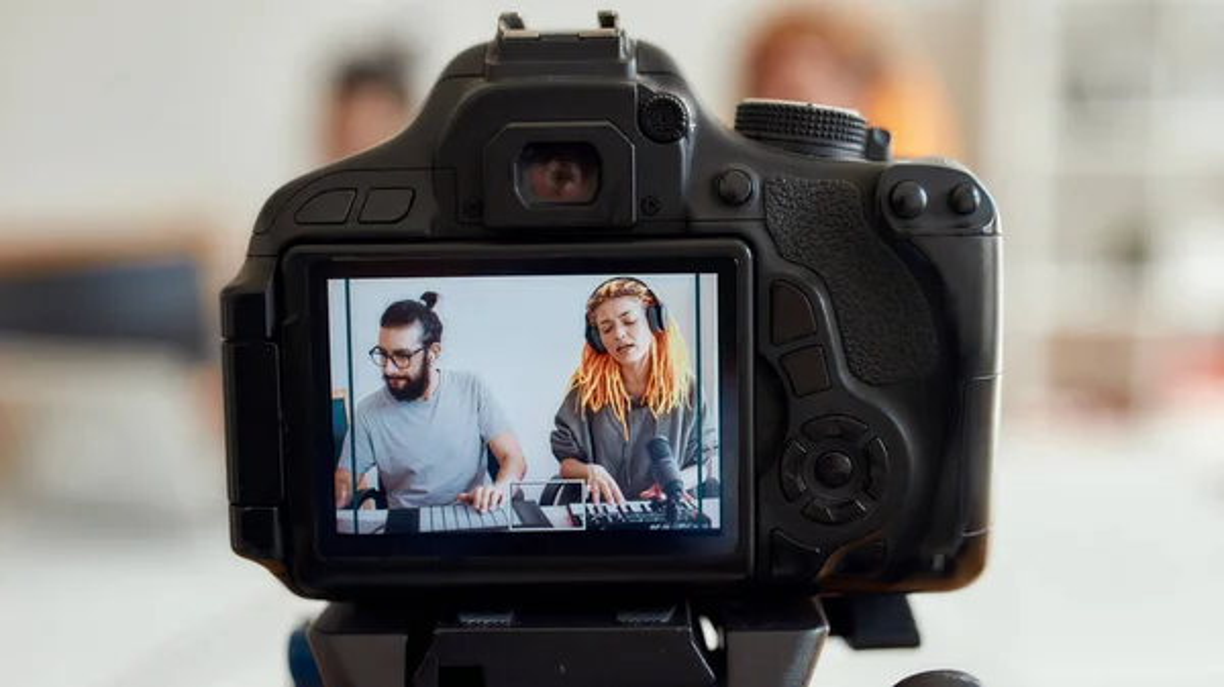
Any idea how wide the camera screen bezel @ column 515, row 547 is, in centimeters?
7.9
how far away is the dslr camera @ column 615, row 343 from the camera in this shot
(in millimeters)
299
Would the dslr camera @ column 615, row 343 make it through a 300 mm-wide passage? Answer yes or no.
yes
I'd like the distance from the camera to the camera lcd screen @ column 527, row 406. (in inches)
11.8
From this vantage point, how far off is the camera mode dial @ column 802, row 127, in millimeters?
308
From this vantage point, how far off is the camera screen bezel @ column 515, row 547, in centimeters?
30.2
